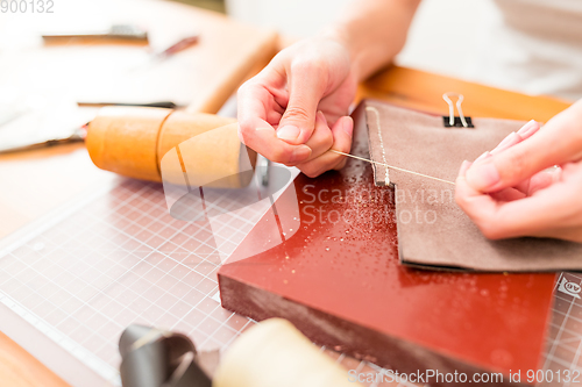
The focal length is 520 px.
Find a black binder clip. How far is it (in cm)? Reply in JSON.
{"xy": [452, 113], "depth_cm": 29.6}
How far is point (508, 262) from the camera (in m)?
0.213
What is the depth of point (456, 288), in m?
0.209
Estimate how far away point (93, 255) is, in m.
0.261
